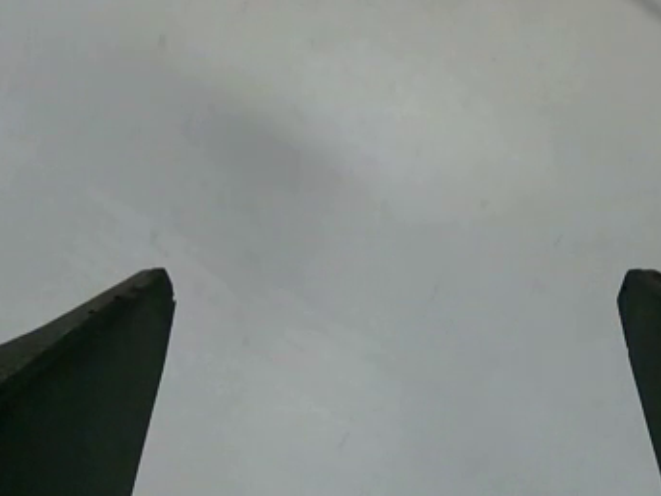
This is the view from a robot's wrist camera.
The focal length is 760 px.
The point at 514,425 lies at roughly 35.7 cm from the camera.
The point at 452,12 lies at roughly 31.1 cm from the camera.
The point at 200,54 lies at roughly 30.6 cm from the camera.
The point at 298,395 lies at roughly 34.2 cm from the camera.
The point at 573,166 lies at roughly 33.2 cm from the camera.
